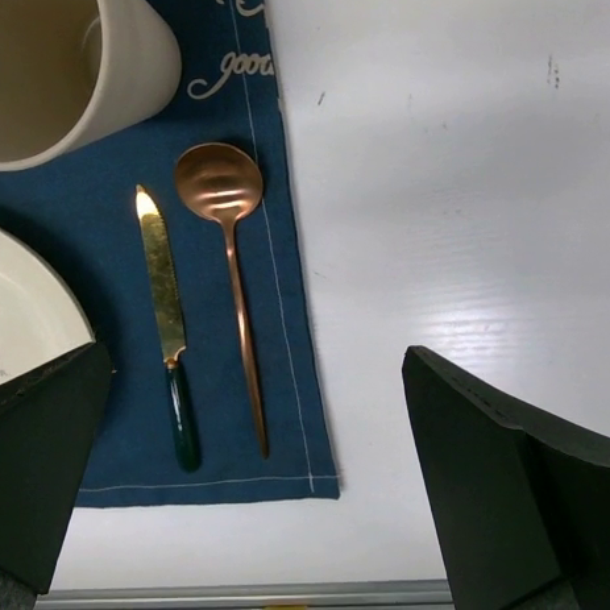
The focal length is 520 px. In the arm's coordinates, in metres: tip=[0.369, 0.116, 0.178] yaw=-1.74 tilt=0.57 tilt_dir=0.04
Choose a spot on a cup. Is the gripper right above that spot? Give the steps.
Cup: at (8, 73)
Spot straight below the gripper: (302, 238)
Offset right in the image: about -0.123 m
Offset up in the image: about 0.085 m
Image right, in the arm's axes = (cos(yaw), sin(yaw)) = (cos(-1.74), sin(-1.74)) = (-0.168, -0.986)
Image up, in the arm's axes = (-sin(yaw), cos(yaw)) = (0.986, -0.168)
Move = offset right * image right + offset up * image up = -0.123 * (-0.168, -0.986) + 0.085 * (0.986, -0.168) = (0.104, 0.107) m
Goal = tip + move = (0.369, 0.116) + (0.104, 0.107) = (0.473, 0.223) m
Length of the move = sqrt(0.104^2 + 0.107^2) = 0.149 m
Lined up (within 0.02 m)? 0.149 >= 0.02, so no
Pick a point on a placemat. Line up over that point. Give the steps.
Placemat: at (67, 207)
Spot straight below the gripper: (302, 238)
Offset right in the image: about -0.142 m
Offset up in the image: about 0.016 m
Image right, in the arm's axes = (cos(yaw), sin(yaw)) = (cos(-1.74), sin(-1.74)) = (-0.168, -0.986)
Image up, in the arm's axes = (-sin(yaw), cos(yaw)) = (0.986, -0.168)
Move = offset right * image right + offset up * image up = -0.142 * (-0.168, -0.986) + 0.016 * (0.986, -0.168) = (0.040, 0.137) m
Goal = tip + move = (0.369, 0.116) + (0.040, 0.137) = (0.409, 0.253) m
Length of the move = sqrt(0.040^2 + 0.137^2) = 0.143 m
Lined up already (within 0.02 m)? 0.143 >= 0.02, so no
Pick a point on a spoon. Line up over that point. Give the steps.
Spoon: at (216, 178)
Spot straight below the gripper: (302, 238)
Offset right in the image: about -0.045 m
Offset up in the image: about 0.037 m
Image right, in the arm's axes = (cos(yaw), sin(yaw)) = (cos(-1.74), sin(-1.74)) = (-0.168, -0.986)
Image up, in the arm's axes = (-sin(yaw), cos(yaw)) = (0.986, -0.168)
Move = offset right * image right + offset up * image up = -0.045 * (-0.168, -0.986) + 0.037 * (0.986, -0.168) = (0.044, 0.038) m
Goal = tip + move = (0.369, 0.116) + (0.044, 0.038) = (0.413, 0.154) m
Length of the move = sqrt(0.044^2 + 0.038^2) = 0.058 m
Lined up already (within 0.02 m)? 0.058 >= 0.02, so no
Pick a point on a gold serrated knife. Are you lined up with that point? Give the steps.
Gold serrated knife: at (154, 237)
Spot straight below the gripper: (302, 238)
Offset right in the image: about -0.089 m
Offset up in the image: about -0.001 m
Image right, in the arm's axes = (cos(yaw), sin(yaw)) = (cos(-1.74), sin(-1.74)) = (-0.168, -0.986)
Image up, in the arm's axes = (-sin(yaw), cos(yaw)) = (0.986, -0.168)
Move = offset right * image right + offset up * image up = -0.089 * (-0.168, -0.986) + (-0.001) * (0.986, -0.168) = (0.014, 0.088) m
Goal = tip + move = (0.369, 0.116) + (0.014, 0.088) = (0.383, 0.204) m
Length of the move = sqrt(0.014^2 + 0.088^2) = 0.089 m
Lined up (within 0.02 m)? 0.089 >= 0.02, so no
